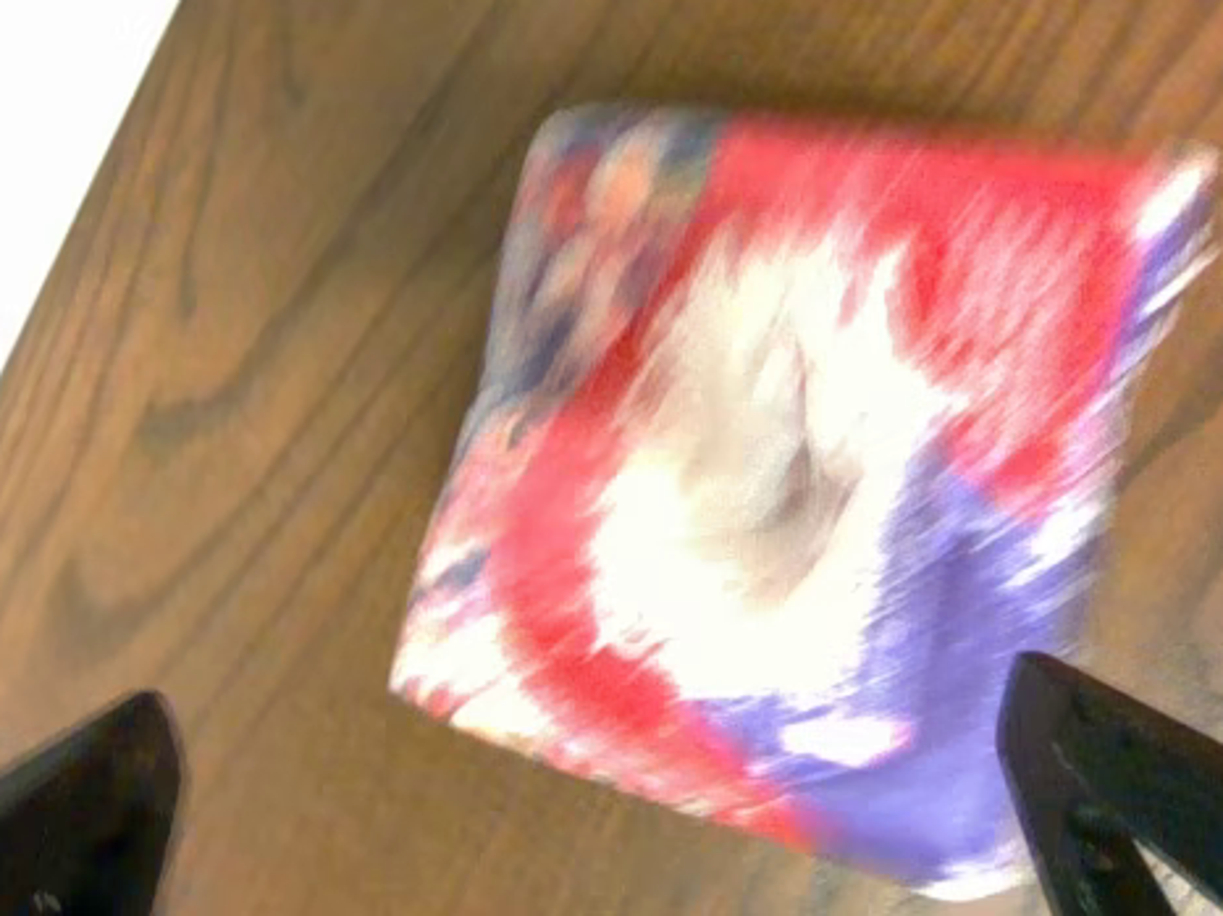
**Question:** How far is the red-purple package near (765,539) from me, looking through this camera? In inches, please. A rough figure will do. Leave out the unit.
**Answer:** 6

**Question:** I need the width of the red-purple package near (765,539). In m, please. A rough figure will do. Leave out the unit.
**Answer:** 0.12

